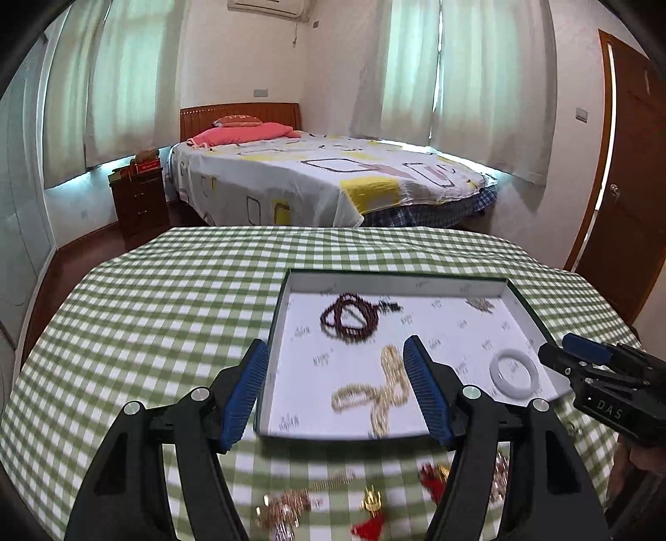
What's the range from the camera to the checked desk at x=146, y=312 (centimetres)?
about 27.5 centimetres
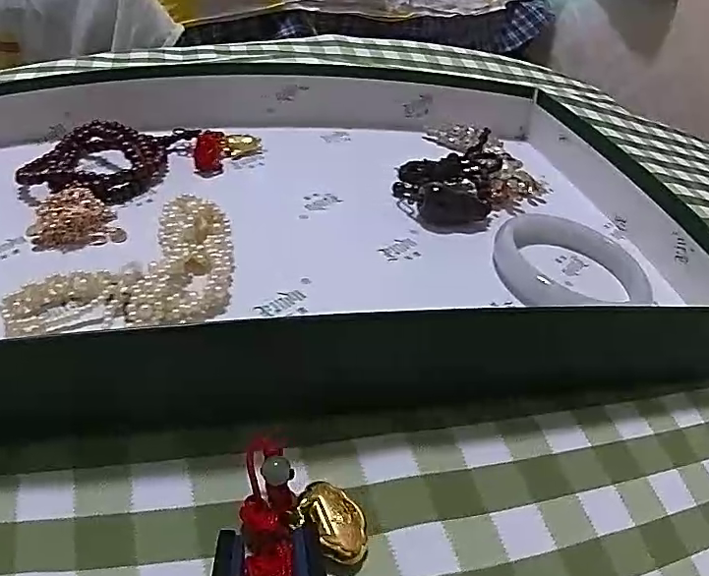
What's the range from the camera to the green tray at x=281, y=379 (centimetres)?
about 14.5 centimetres
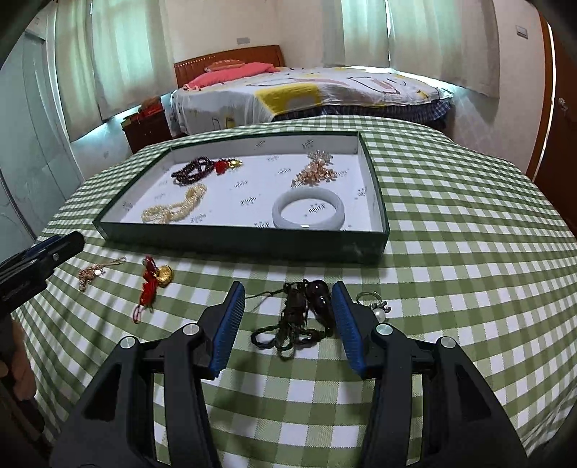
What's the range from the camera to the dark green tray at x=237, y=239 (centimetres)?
about 17.0 centimetres
